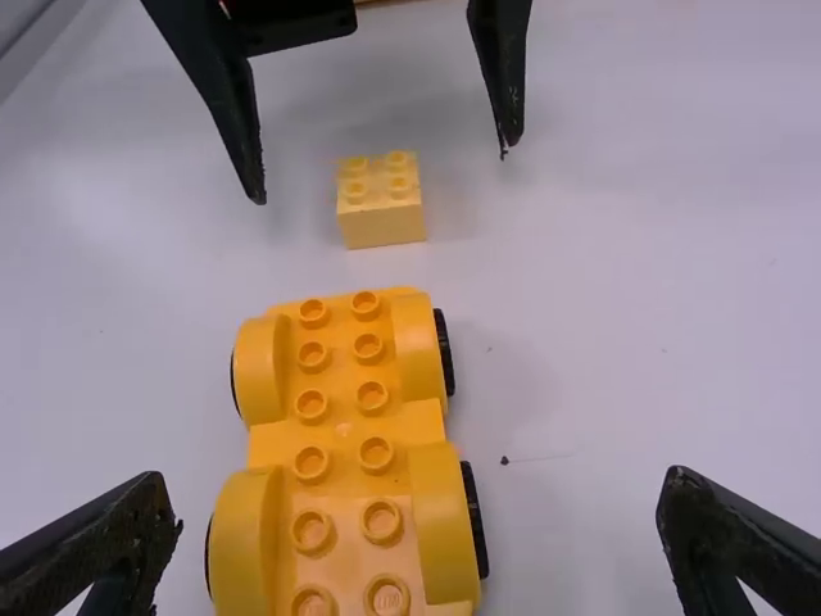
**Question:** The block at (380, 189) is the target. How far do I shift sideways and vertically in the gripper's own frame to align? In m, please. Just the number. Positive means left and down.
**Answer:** [0.013, -0.032]

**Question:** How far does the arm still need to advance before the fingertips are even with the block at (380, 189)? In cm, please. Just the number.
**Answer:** 12.4

